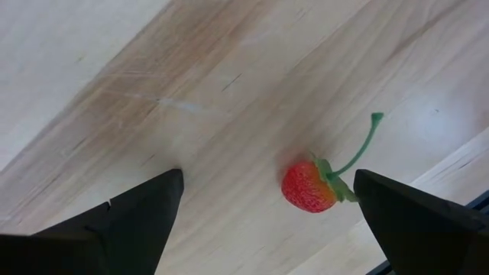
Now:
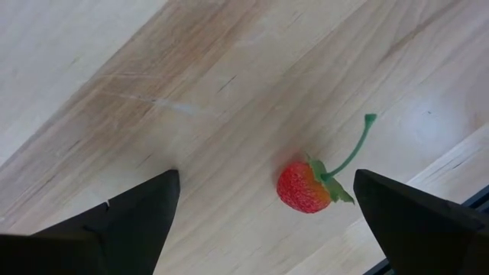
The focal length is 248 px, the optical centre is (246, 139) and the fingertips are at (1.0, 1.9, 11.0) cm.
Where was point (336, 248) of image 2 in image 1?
[340, 248]
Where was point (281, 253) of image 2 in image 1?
[284, 253]
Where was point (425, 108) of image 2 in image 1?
[432, 107]
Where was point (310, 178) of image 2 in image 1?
[316, 177]
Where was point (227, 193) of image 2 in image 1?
[231, 192]
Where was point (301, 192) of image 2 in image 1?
[306, 192]
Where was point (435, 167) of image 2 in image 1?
[441, 167]
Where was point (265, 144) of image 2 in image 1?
[269, 143]
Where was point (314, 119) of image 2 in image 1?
[319, 118]
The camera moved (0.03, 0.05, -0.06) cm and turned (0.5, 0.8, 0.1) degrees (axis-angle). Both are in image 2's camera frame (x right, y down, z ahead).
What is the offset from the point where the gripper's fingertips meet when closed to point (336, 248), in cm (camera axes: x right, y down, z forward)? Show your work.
In image 1: (340, 248)
Lens distortion: small
Without the rotation = (340, 248) rotated by (-0.5, -0.8, -0.1) degrees = (337, 250)
Shift in y = 250 - 248 = 2 px, too small to triangulate
Depth ≈ 14.1 cm
Right of the camera = (x - centre x) · depth / focal length = (336 - 246) · 14.1 / 248 = 5.1 cm
Down from the camera = (y - centre y) · depth / focal length = (248 - 139) · 14.1 / 248 = 6.2 cm
From the fingertips = (right, down, depth) - fingertips = (5.1, 6.2, 14.1) - (1.0, 1.9, 11.0) = (4.1, 4.3, 3.1) cm
Between the fingers? no
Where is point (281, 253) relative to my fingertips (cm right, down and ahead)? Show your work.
In image 1: (284, 253)
Lens distortion: small
Without the rotation = (284, 253) rotated by (-0.5, -0.8, -0.1) degrees = (281, 255)
Shift in y = 255 - 253 = 2 px, too small to triangulate
Depth ≈ 13.5 cm
Right of the camera = (x - centre x) · depth / focal length = (281 - 246) · 13.5 / 248 = 1.9 cm
Down from the camera = (y - centre y) · depth / focal length = (253 - 139) · 13.5 / 248 = 6.2 cm
From the fingertips = (right, down, depth) - fingertips = (1.9, 6.2, 13.5) - (1.0, 1.9, 11.0) = (0.9, 4.3, 2.5) cm
Between the fingers? no
